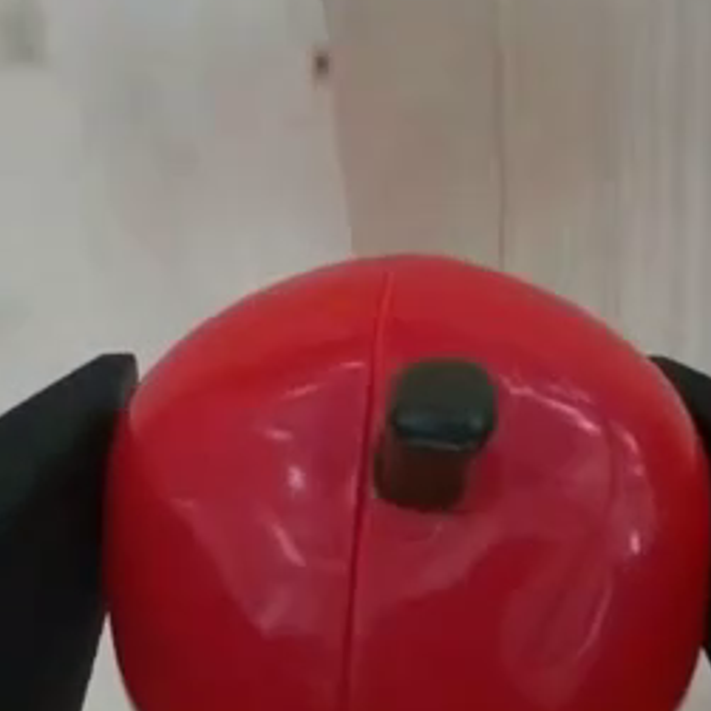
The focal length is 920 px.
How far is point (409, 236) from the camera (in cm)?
16.0
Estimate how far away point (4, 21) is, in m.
0.151
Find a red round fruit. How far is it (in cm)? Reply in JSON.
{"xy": [409, 525], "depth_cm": 7.1}
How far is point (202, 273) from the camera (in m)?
0.164
